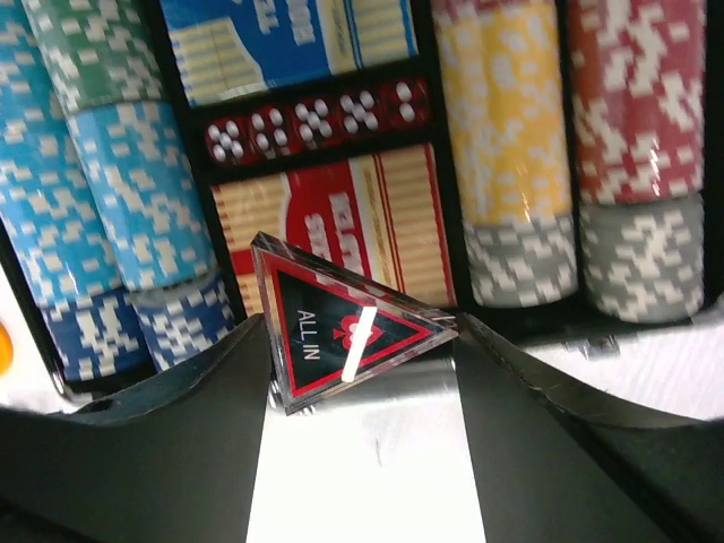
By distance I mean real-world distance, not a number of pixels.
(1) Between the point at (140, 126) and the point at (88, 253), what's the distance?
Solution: 5.9 cm
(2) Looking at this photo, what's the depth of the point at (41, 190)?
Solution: 16.9 cm
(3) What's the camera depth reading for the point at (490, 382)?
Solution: 10.6 cm
